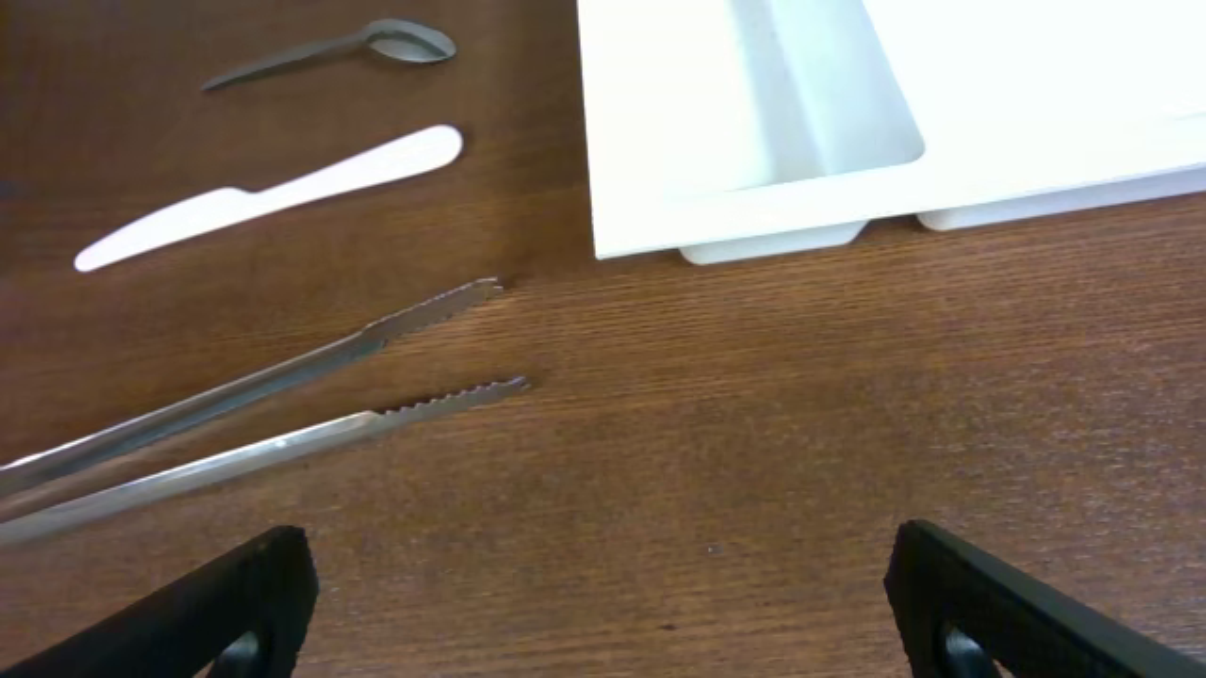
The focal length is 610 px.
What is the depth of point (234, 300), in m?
0.239
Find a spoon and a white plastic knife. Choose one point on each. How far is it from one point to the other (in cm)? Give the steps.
Spoon: at (407, 40), depth ≈ 28.9 cm
White plastic knife: at (417, 153), depth ≈ 25.6 cm
Offset in the image plane ≈ 6.6 cm
Depth offset = 28.9 - 25.6 = 3.3 cm
Straight-line distance = sqrt(offset in the image plane^2 + depth offset^2) = sqrt(6.6^2 + 3.3^2) = 7.4 cm
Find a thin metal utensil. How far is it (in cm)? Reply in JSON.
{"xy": [362, 424], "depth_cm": 20.3}
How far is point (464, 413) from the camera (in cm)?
20.0
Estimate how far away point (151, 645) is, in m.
0.063
